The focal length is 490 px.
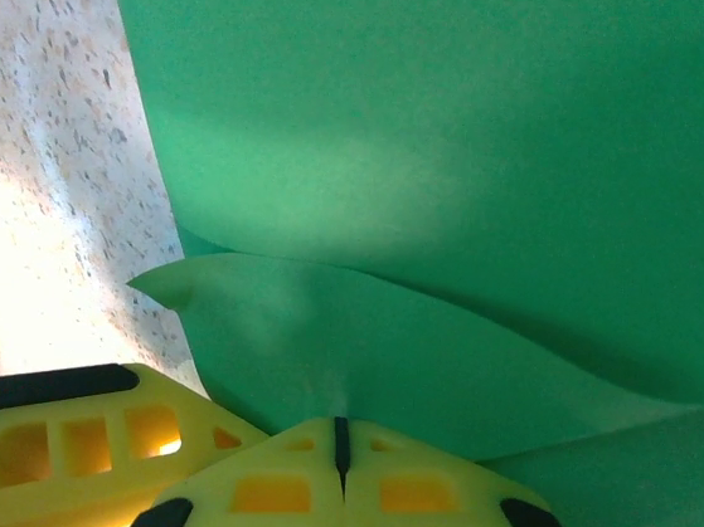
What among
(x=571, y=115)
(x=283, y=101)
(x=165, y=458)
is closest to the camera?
(x=571, y=115)

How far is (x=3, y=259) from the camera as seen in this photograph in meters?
0.205

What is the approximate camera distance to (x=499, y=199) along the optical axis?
0.056 meters

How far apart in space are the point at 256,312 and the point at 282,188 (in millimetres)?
27

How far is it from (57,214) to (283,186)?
0.105 metres

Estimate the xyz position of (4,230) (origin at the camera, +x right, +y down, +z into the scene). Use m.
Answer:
(-0.136, -0.013, 0.187)

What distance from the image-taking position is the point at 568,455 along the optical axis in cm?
6.4

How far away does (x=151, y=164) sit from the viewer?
0.101 metres

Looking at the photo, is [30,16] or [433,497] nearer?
[433,497]

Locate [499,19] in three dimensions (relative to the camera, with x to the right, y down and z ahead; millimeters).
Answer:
(14, -24, 49)

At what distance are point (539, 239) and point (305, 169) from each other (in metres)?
0.034

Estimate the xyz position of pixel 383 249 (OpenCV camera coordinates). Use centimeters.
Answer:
(0.4, -0.2, 6.9)

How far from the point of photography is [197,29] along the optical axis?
0.238ft

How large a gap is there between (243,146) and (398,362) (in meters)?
0.041

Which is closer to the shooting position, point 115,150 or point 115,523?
point 115,523

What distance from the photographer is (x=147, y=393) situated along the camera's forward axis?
0.100 meters

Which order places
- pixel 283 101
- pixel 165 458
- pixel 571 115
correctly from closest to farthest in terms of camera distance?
pixel 571 115 → pixel 283 101 → pixel 165 458

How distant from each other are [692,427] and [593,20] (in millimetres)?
43

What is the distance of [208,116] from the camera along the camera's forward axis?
0.079m

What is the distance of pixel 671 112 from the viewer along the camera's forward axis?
4.3cm

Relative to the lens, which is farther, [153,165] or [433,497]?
[153,165]

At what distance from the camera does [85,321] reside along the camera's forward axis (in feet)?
0.551

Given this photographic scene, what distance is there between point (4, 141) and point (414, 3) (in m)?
0.151
